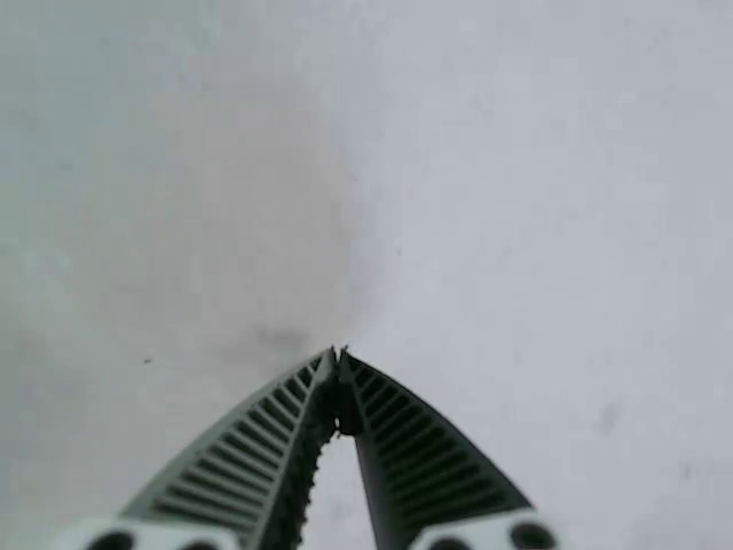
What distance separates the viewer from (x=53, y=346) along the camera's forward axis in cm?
12.3

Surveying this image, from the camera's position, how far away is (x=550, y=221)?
129 millimetres

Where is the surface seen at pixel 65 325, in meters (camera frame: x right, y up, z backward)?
(-0.068, -0.013, -0.123)

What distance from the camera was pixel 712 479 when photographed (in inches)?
5.66

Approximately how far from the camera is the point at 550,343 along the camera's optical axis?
0.439 ft

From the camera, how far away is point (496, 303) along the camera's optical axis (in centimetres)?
13.1

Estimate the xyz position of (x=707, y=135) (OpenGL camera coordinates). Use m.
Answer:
(0.087, 0.033, -0.129)

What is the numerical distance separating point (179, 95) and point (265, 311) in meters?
0.053

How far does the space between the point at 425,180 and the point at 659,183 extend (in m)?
0.059

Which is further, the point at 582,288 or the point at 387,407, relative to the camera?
the point at 582,288

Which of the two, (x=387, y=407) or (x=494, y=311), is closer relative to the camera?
(x=387, y=407)

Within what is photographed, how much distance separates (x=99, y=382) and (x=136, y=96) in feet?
0.221

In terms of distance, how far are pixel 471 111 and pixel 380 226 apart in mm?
34

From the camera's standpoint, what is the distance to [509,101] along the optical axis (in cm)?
12.3

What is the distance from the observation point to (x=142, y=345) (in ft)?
0.410

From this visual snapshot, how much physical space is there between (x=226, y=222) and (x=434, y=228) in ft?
0.163

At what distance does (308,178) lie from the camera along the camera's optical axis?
0.122 meters

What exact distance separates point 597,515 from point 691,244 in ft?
0.247

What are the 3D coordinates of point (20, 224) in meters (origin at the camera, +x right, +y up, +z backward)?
(-0.076, 0.010, -0.118)

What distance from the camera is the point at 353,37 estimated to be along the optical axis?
118 mm
